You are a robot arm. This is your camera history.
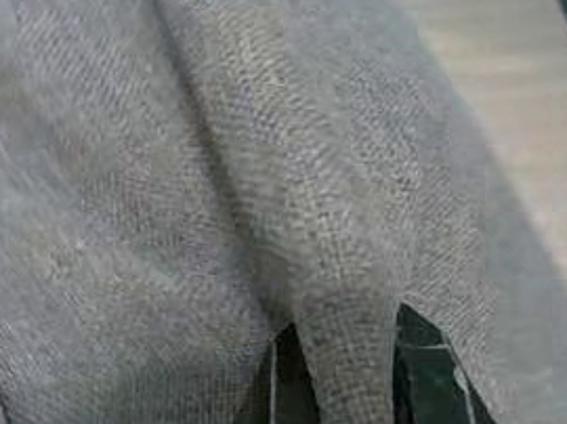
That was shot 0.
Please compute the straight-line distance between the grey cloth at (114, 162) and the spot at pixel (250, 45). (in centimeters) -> 2.7 cm
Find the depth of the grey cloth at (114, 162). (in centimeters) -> 12.1 cm
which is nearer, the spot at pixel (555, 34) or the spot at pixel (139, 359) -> the spot at pixel (139, 359)
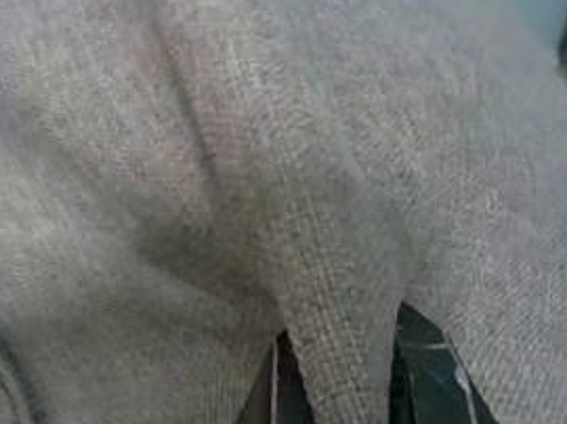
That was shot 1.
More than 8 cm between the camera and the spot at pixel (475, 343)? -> yep
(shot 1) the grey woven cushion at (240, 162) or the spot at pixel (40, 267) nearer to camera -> the grey woven cushion at (240, 162)
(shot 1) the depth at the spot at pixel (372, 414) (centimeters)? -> 7.9 cm
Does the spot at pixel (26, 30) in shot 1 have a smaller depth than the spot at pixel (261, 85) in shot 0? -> nope
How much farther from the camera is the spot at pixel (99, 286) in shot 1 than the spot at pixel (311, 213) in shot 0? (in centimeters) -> 2.5 cm
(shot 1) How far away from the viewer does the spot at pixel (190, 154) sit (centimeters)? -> 10.9 cm
